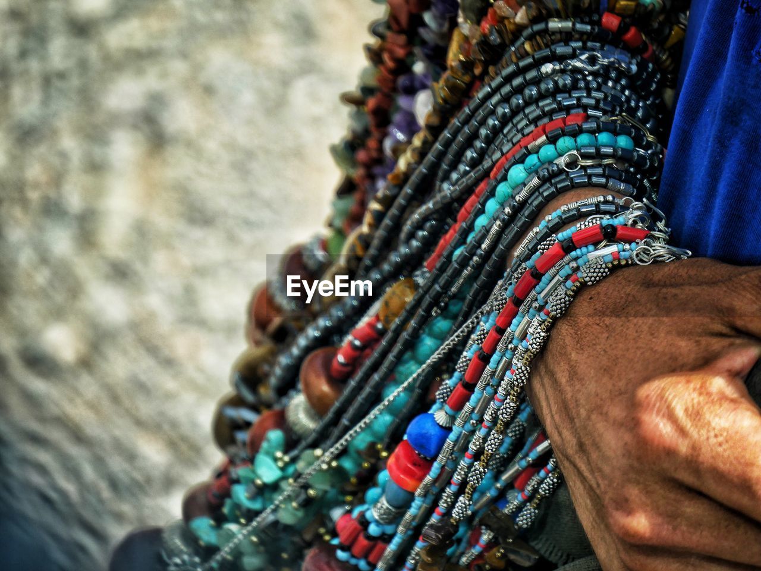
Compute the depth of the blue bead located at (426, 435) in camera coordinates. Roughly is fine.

Roughly 44 cm

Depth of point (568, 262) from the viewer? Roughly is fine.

Roughly 39 cm

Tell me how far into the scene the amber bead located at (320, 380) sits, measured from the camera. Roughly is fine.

Roughly 51 cm

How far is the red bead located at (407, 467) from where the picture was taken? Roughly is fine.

Roughly 45 cm

